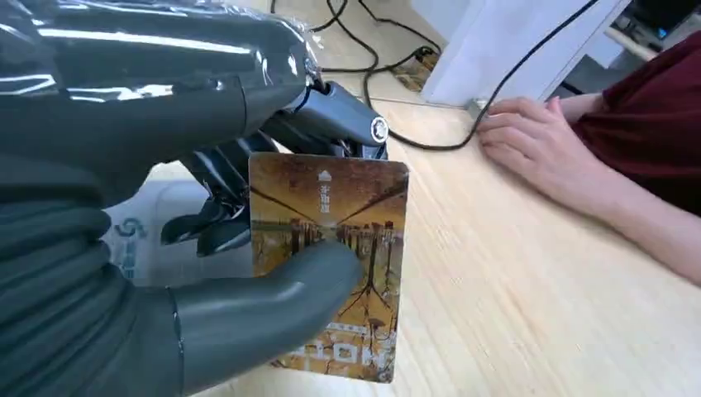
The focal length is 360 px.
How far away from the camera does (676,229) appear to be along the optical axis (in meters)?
0.427

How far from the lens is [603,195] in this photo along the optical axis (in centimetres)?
43.5

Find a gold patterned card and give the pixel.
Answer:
[347,198]

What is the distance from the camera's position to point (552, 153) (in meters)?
0.434

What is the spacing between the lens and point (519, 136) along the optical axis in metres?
0.439

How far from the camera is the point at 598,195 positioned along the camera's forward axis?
0.435 metres

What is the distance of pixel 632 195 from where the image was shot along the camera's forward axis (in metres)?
0.436

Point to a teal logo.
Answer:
(128, 227)

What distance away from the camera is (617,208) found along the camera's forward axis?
0.435 meters
